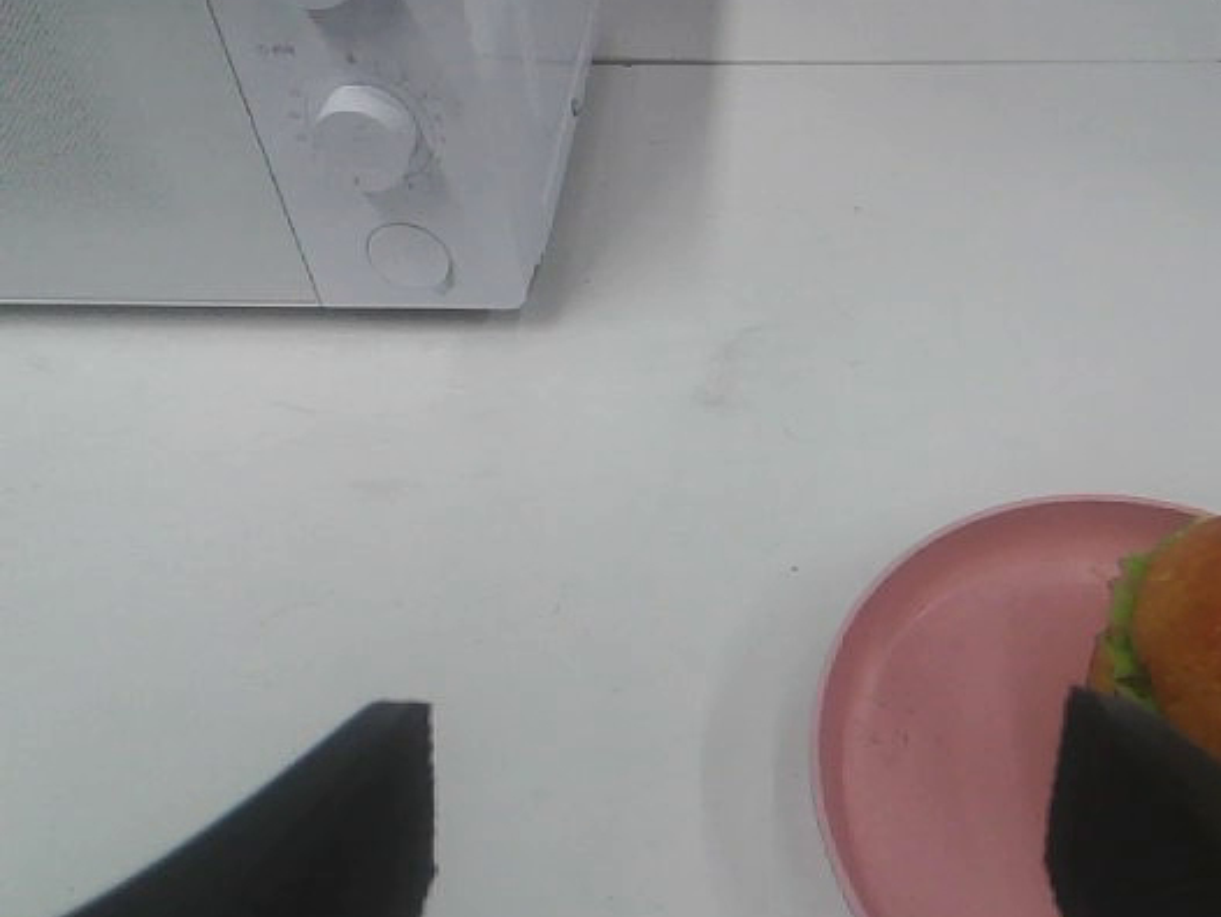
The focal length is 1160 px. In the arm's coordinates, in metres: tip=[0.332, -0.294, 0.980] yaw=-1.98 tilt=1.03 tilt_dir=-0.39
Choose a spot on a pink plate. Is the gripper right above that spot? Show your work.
Pink plate: at (957, 662)
Spot straight below the gripper: below the picture
Gap right in the picture: about 0.074 m
Gap up in the picture: about 0.149 m
Picture right, in the arm's axes = (cos(yaw), sin(yaw)) = (cos(-1.98), sin(-1.98)) = (-0.398, -0.917)
Picture up, in the arm's axes = (-sin(yaw), cos(yaw)) = (0.917, -0.398)
Move = gap right * picture right + gap up * picture up = 0.074 * (-0.398, -0.917) + 0.149 * (0.917, -0.398) = (0.107, -0.127) m
Target = tip + move = (0.332, -0.294) + (0.107, -0.127) = (0.439, -0.421) m
Distance to move = sqrt(0.107^2 + (-0.127)^2) = 0.166 m
Lined up (within 0.02 m)? 0.166 >= 0.02, so no
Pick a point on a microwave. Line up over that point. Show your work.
Microwave: at (228, 135)
Spot straight below the gripper: below the picture
Gap right in the picture: about -0.201 m
Gap up in the picture: about 0.346 m
Picture right, in the arm's axes = (cos(yaw), sin(yaw)) = (cos(-1.98), sin(-1.98)) = (-0.398, -0.917)
Picture up, in the arm's axes = (-sin(yaw), cos(yaw)) = (0.917, -0.398)
Move = gap right * picture right + gap up * picture up = -0.201 * (-0.398, -0.917) + 0.346 * (0.917, -0.398) = (0.397, 0.047) m
Target = tip + move = (0.332, -0.294) + (0.397, 0.047) = (0.729, -0.247) m
Distance to move = sqrt(0.397^2 + 0.047^2) = 0.400 m
Lined up already (within 0.02 m)? 0.400 >= 0.02, so no
